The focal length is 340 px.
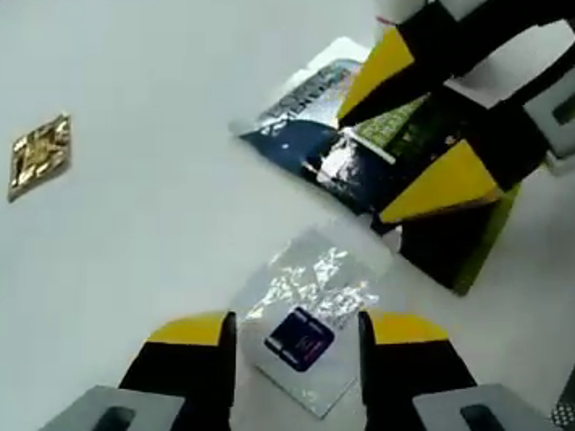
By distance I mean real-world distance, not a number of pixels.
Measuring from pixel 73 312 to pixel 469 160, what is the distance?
191 mm

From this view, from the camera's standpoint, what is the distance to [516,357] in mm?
122

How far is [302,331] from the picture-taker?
14.1cm

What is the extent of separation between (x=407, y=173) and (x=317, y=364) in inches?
4.07

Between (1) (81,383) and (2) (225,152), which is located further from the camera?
(2) (225,152)

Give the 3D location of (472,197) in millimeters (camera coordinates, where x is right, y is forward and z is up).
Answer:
(59, 99, 4)

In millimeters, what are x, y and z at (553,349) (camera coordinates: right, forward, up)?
(127, 119, -71)

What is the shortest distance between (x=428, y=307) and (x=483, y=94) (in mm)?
155

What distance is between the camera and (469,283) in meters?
0.142

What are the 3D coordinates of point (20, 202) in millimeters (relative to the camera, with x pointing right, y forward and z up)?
(-187, 186, 1)

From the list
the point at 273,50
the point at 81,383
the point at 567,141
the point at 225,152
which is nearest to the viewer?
the point at 567,141

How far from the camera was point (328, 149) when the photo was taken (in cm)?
18.0

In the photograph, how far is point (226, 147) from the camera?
0.628ft

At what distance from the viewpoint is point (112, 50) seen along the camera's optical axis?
0.859ft

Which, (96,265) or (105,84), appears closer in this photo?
(96,265)

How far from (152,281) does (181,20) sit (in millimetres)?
247

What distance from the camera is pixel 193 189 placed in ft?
0.590

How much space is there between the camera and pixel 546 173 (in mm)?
165

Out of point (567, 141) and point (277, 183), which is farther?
point (277, 183)

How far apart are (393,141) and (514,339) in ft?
0.405

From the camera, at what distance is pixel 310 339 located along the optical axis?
0.456 ft

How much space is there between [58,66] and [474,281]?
1.259 ft

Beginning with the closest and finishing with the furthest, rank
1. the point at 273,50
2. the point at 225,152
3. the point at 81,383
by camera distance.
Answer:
the point at 81,383 < the point at 225,152 < the point at 273,50
